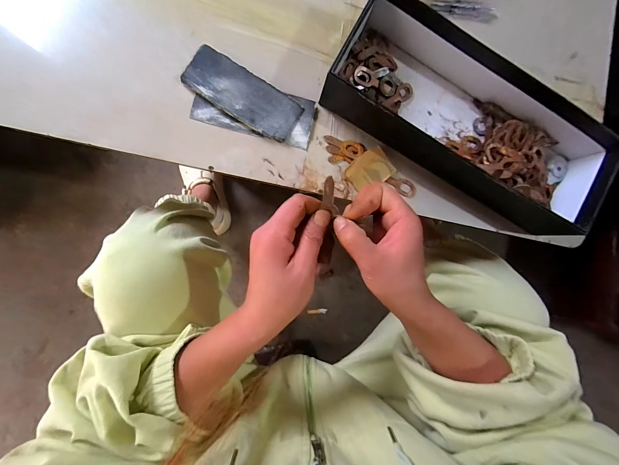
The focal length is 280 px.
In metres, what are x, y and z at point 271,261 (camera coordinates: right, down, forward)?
(-0.031, 0.024, 0.228)

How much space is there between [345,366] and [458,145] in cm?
36.8

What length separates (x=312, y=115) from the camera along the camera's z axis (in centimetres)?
33.5

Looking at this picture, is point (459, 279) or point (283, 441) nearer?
point (283, 441)

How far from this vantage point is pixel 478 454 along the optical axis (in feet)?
0.88

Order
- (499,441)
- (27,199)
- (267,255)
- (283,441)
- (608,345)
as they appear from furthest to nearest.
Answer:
1. (608,345)
2. (27,199)
3. (283,441)
4. (499,441)
5. (267,255)

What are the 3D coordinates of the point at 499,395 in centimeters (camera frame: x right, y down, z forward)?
(17.4, 14.9, 25.1)

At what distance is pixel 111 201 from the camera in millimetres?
727

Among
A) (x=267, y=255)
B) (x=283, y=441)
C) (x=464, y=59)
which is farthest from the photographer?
(x=464, y=59)

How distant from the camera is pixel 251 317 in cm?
24.2

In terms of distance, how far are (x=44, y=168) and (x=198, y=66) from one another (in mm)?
600

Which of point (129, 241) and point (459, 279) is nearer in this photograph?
point (129, 241)

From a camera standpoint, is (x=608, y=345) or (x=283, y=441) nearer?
(x=283, y=441)

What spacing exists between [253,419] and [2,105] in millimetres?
440

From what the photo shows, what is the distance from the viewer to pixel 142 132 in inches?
12.22

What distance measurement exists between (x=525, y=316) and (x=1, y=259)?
1085mm

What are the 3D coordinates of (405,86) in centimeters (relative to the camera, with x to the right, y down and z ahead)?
(12.1, -18.3, 34.5)

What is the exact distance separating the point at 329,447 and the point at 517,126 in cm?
43.2

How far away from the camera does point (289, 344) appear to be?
0.76 m

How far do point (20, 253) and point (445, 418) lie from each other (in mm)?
971

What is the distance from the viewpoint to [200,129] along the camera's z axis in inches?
12.71

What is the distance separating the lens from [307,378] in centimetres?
40.8

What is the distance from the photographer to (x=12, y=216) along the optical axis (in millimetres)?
660
